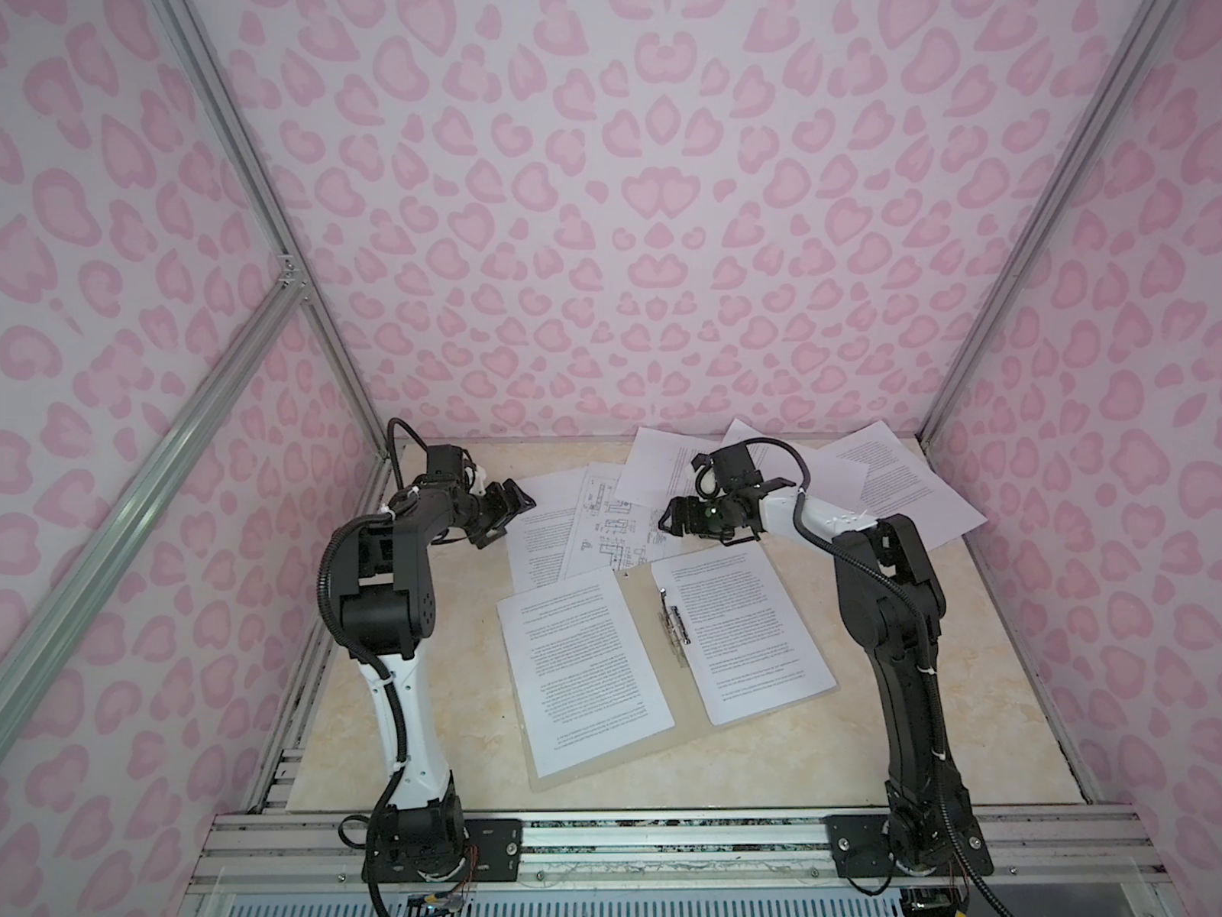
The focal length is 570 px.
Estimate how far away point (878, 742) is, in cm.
84.2
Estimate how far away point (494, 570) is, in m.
1.03
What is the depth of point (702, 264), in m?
0.98
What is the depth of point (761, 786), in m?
0.80
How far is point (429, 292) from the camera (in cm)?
100.5
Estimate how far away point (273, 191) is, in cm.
86.5
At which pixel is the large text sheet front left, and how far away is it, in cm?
(587, 689), 88.7 cm
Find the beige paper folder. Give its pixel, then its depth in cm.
(664, 646), 93.1 cm
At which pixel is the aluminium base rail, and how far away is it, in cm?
(632, 861), 74.4 cm
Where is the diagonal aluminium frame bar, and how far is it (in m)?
(48, 639), 0.524 m
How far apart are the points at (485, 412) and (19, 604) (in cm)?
77.5
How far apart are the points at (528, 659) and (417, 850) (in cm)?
29.7
